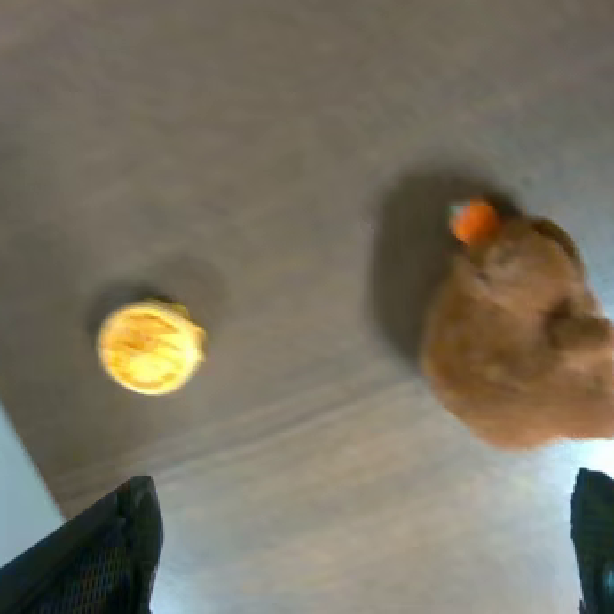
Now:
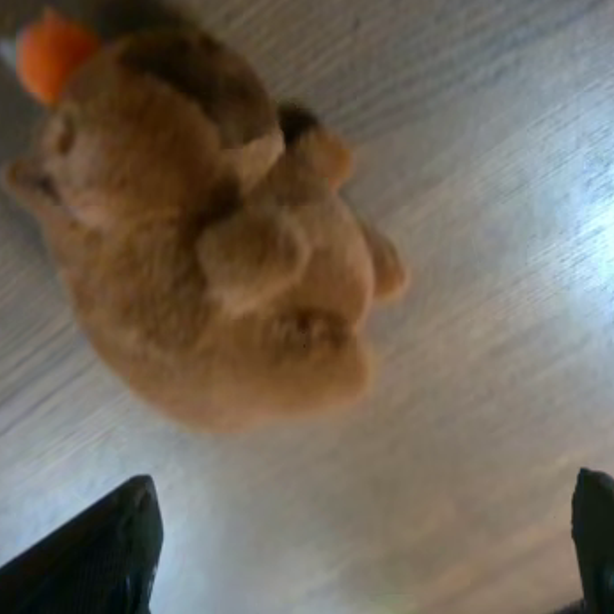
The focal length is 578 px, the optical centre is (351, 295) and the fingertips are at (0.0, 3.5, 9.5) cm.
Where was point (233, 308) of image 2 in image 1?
[572, 364]
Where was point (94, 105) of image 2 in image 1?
[522, 245]
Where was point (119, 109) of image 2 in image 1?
[536, 249]
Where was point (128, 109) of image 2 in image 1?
[541, 250]
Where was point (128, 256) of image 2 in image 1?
[513, 325]
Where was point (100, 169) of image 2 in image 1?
[517, 276]
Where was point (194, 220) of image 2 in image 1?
[552, 314]
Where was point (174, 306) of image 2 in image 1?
[534, 357]
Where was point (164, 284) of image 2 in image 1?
[531, 344]
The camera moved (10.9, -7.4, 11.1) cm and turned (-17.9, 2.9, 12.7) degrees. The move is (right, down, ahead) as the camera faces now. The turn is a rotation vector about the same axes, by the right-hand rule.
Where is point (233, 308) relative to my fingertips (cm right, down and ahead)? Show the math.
Match in image 1: (572, 364)
Lens distortion: small
Corrected for the turn = (572, 364) rotated by (17.9, -2.9, -12.7) degrees = (534, 136)
Disparity in x = 534 − 233 = 301 px
Pixels from centre = 534 − 351 = 183 px
Depth = (focal length × move right − pixels from centre × move ahead) / disparity = (578 × 10.9 − 183 × 11.1) / 301 = (6300.2 − 2031.3) / 301 = 4268.9 / 301 = 14.2 cm
Right of the camera = (x − centre x) × depth / focal length = (233 − 351) × 14.2 / 578 = -2.9 cm
Down from the camera = (y − centre y) × depth / focal length = (308 − 295) × 14.2 / 578 = 0.3 cm
Offset = (right, down, depth) − fingertips = (-2.9, 0.3, 14.2) − (0.0, 3.5, 9.5) = (-2.9, -3.2, 4.7) cm
Between the fingers? no
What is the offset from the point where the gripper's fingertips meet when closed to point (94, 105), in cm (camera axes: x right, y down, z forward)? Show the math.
Match in image 1: (522, 245)
Lens distortion: small
Corrected for the turn = (522, 245) rotated by (17.9, -2.9, -12.7) degrees = (467, 17)
Disparity in x = 467 − 94 = 373 px
Pixels from centre = 467 − 351 = 116 px
Depth = (focal length × move right − pixels from centre × move ahead) / disparity = (578 × 10.9 − 116 × 11.1) / 373 = (6300.2 − 1287.6) / 373 = 5012.6 / 373 = 13.4 cm
Right of the camera = (x − centre x) × depth / focal length = (94 − 351) × 13.4 / 578 = -6.0 cm
Down from the camera = (y − centre y) × depth / focal length = (105 − 295) × 13.4 / 578 = -4.4 cm
Offset = (right, down, depth) − fingertips = (-6.0, -4.4, 13.4) − (0.0, 3.5, 9.5) = (-6.0, -7.9, 3.9) cm
Between the fingers? no
